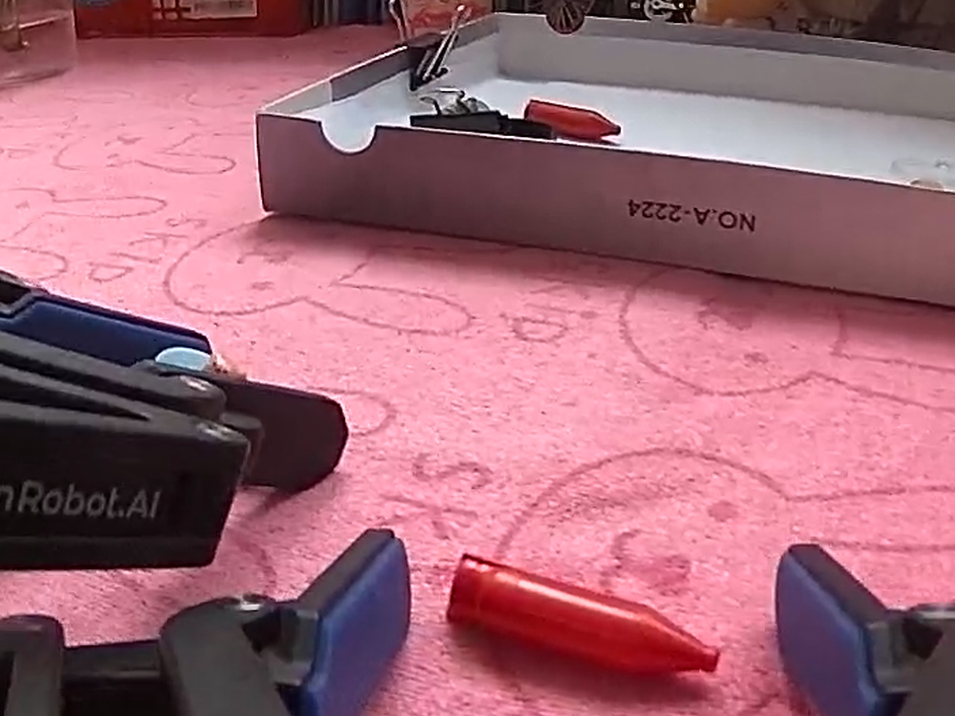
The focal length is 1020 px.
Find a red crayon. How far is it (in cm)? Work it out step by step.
Location: (579, 616)
Opposite edges: (450, 587), (717, 665)
Span in the image = sqrt((717 - 450)**2 + (665 - 587)**2) = 278 px
Physical span ~ 4.6 cm
Distance from the camera = focal length * physical span / span in the image = 1020 * 4.6 / 278 = 16.9 cm
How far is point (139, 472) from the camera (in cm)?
11.5
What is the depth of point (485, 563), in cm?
16.7
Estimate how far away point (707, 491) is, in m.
0.21
